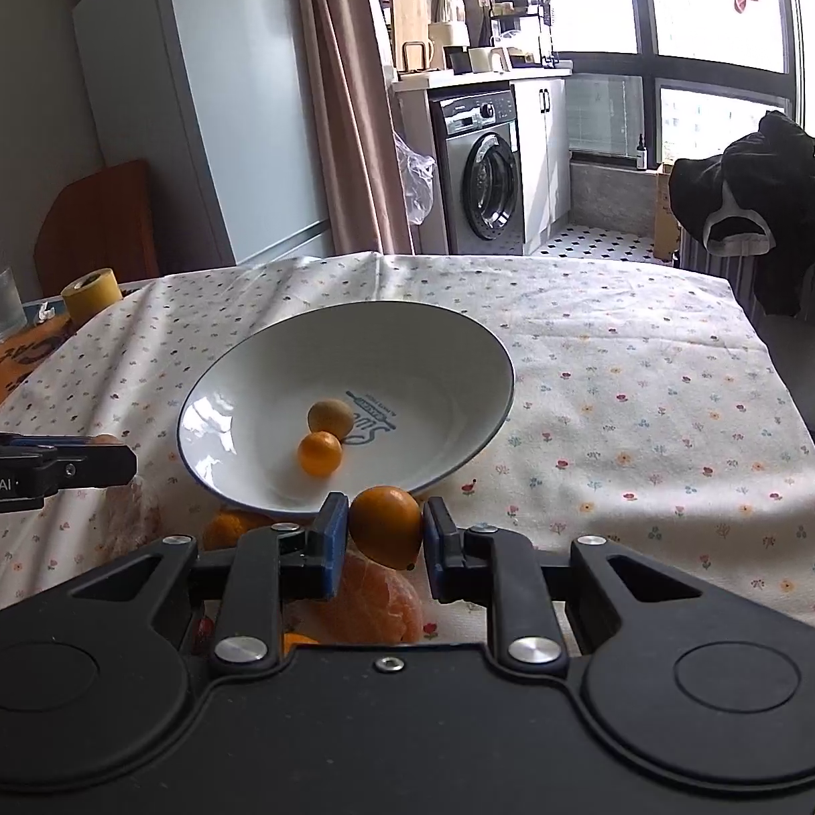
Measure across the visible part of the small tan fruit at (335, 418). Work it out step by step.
True size ≈ 2.9 cm
Edges: (309, 410), (353, 425)
Size in pixels = sqrt((353 - 309)^2 + (425 - 410)^2) = 46 px
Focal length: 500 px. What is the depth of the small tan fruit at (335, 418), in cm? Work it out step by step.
Depth = focal length * true size / size in pixels = 500 * 2.9 / 46 = 31.5 cm
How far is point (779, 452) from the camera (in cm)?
24.1
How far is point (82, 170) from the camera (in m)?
1.171
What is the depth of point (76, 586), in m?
0.067
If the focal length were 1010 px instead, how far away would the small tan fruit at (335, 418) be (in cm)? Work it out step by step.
Depth = focal length * true size / size in pixels = 1010 * 2.9 / 46 = 63.7 cm
